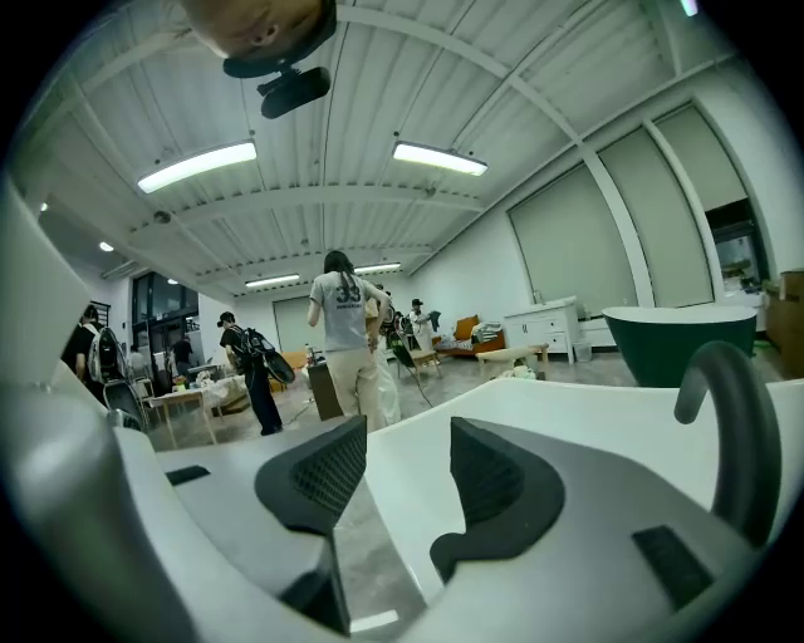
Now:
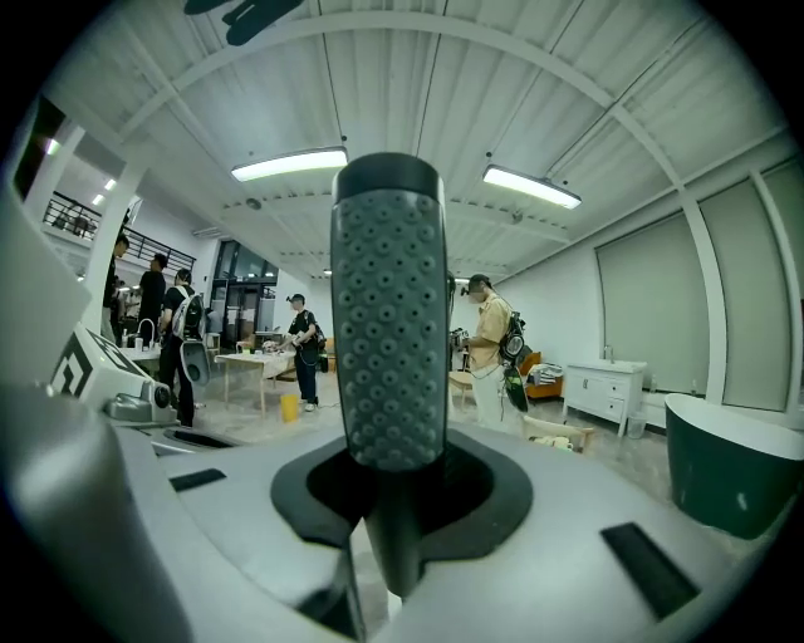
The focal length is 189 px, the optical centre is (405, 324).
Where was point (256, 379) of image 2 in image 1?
[202, 419]
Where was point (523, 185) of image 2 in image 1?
[431, 157]
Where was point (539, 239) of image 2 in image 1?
[455, 211]
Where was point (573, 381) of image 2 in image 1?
[513, 329]
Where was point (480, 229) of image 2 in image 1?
[398, 210]
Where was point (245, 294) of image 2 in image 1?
[168, 333]
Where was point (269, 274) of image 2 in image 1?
[189, 304]
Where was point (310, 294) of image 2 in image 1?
[238, 313]
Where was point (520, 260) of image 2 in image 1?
[441, 236]
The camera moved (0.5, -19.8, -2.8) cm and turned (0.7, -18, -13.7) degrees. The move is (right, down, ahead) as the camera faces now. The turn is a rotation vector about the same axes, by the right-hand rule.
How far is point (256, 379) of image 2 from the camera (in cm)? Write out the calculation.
In image 1: (202, 419)
Lens distortion: too large to triangulate
Depth by eye ≈ 330.4 cm
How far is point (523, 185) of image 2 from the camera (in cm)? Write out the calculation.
In image 1: (431, 157)
Lens distortion: too large to triangulate
Depth by eye ≈ 141.7 cm
